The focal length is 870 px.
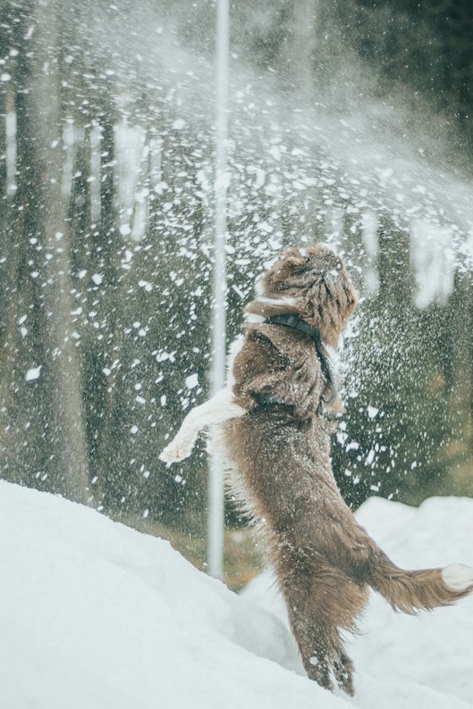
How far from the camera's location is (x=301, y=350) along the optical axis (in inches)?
161

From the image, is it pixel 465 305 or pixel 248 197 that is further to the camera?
pixel 465 305

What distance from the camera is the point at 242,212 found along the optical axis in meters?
9.25

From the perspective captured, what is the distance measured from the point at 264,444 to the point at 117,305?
5.48m

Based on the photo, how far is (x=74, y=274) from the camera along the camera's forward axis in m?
9.22

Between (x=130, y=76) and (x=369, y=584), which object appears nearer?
(x=369, y=584)

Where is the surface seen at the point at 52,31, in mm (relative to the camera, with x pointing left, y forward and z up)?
(1807, 9215, 3177)

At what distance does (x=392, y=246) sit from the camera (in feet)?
32.9

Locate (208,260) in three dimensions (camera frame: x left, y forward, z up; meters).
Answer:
(0.27, 8.97, 0.93)

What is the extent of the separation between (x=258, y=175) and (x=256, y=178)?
0.04 meters

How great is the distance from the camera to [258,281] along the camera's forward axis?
4.54m

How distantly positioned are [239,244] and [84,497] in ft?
9.90

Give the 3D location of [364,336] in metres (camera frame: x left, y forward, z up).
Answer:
(-1.37, 9.33, 0.19)

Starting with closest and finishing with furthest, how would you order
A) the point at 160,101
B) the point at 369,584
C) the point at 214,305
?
the point at 369,584 → the point at 214,305 → the point at 160,101

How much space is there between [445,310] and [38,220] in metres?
5.26

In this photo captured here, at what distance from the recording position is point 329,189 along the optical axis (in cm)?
888

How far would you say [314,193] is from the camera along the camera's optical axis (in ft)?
28.3

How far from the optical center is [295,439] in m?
3.91

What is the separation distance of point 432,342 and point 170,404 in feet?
12.5

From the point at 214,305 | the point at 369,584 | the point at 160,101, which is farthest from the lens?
the point at 160,101

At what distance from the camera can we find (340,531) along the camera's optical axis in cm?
366

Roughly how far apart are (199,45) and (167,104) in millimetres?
808

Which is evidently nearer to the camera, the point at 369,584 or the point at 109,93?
the point at 369,584
